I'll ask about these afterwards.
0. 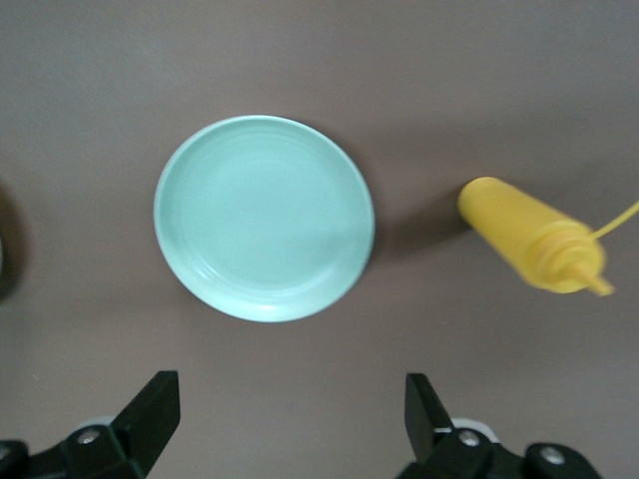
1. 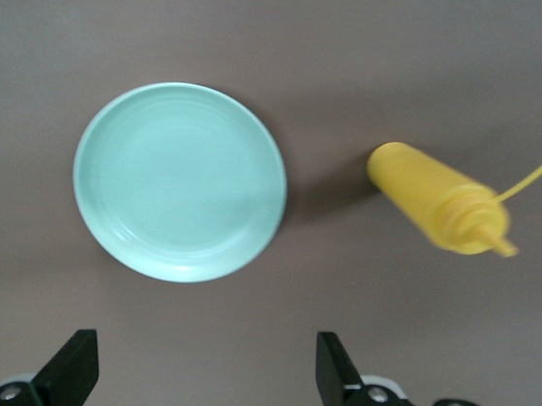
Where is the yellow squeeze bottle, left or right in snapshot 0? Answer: Right
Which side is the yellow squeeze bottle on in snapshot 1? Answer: Right
